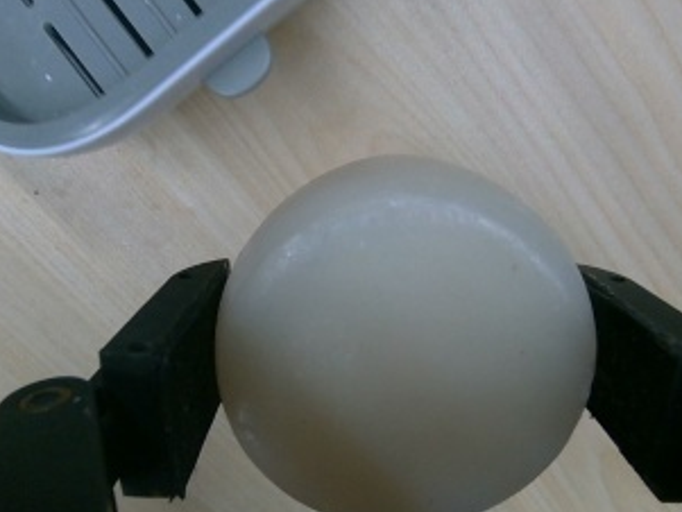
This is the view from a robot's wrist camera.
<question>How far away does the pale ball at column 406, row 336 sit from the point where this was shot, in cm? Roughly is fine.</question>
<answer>8 cm.</answer>
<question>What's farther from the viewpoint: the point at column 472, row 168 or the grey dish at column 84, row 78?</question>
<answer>The point at column 472, row 168.</answer>
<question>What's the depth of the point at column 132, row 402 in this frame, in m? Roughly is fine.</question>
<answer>0.07 m.</answer>
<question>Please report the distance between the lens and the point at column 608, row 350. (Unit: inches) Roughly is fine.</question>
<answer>3 in.</answer>
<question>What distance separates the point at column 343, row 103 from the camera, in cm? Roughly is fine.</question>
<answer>17 cm.</answer>
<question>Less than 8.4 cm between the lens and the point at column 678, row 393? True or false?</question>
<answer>True.</answer>
